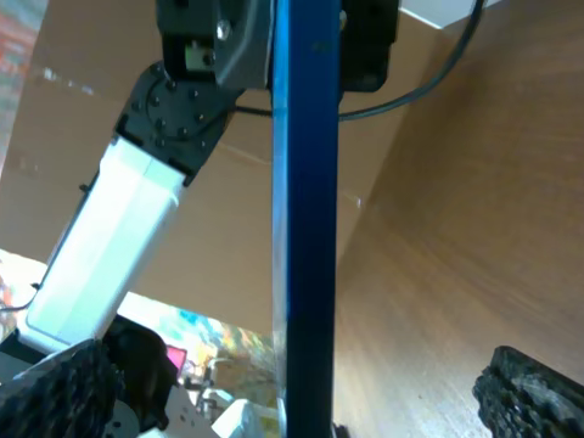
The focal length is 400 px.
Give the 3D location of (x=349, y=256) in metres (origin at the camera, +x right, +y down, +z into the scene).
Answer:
(0.132, 0.084, 0.897)

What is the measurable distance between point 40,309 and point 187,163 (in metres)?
0.160

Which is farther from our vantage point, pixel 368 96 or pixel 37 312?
pixel 368 96

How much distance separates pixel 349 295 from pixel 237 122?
442mm

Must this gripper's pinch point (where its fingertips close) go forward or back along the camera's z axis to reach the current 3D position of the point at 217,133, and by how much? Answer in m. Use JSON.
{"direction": "forward", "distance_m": 0.171}

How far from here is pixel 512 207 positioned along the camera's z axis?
44.6cm

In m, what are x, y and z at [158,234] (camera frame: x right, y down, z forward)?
(-0.099, 0.011, 0.296)

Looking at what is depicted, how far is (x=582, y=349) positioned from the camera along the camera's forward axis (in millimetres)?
312

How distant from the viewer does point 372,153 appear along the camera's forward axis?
0.885 meters

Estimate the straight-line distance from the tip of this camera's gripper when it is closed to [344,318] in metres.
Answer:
0.730

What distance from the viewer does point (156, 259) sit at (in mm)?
915

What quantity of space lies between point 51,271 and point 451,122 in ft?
1.983

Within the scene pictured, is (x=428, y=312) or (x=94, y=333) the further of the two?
(x=428, y=312)

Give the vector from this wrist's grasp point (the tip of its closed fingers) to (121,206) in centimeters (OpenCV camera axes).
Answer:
(-12.2, -4.4, 18.6)

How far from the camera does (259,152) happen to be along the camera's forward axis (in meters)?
0.884

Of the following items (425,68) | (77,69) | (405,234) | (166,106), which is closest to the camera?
(166,106)

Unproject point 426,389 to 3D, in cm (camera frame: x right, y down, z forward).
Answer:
(16.6, 21.0, 48.0)

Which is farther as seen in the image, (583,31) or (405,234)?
(405,234)

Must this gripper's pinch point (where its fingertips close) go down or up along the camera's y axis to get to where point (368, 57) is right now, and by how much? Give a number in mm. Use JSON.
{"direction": "up", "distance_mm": 109}

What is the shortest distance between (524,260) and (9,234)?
3.183 ft

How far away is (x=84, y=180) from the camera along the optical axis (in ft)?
2.776

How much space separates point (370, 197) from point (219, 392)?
1.861 metres

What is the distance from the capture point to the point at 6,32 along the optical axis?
2.049m

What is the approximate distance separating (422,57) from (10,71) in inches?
86.07

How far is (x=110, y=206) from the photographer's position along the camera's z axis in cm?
28.0

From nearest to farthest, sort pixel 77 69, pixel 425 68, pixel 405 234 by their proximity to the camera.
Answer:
pixel 405 234, pixel 77 69, pixel 425 68

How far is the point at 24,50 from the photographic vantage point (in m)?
2.074
